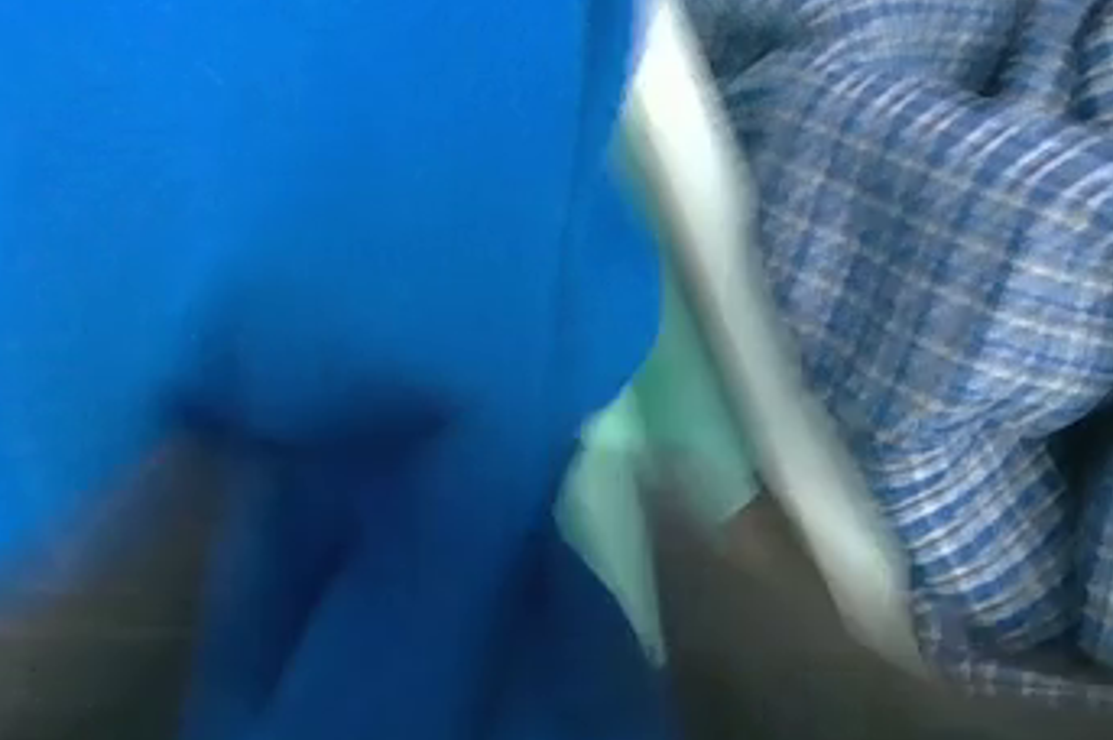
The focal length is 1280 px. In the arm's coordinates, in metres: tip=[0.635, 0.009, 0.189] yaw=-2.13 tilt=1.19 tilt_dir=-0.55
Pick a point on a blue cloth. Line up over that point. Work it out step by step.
Blue cloth: pixel (1088, 27)
Going straight down, the gripper lands at: (434, 495)
Gap right in the image ≈ 0.100 m
Gap up in the image ≈ 0.077 m
Image right, in the arm's axes = (cos(yaw), sin(yaw)) = (cos(-2.13), sin(-2.13)) = (-0.531, -0.848)
Image up, in the arm's axes = (-sin(yaw), cos(yaw)) = (0.848, -0.531)
Move = gap right * image right + gap up * image up = 0.100 * (-0.531, -0.848) + 0.077 * (0.848, -0.531) = (0.012, -0.126) m
Target = tip + move = (0.635, 0.009) + (0.012, -0.126) = (0.647, -0.117) m
Distance to move = sqrt(0.012^2 + (-0.126)^2) = 0.127 m
Lined up before the move (within 0.02 m)? 0.127 >= 0.02, so no
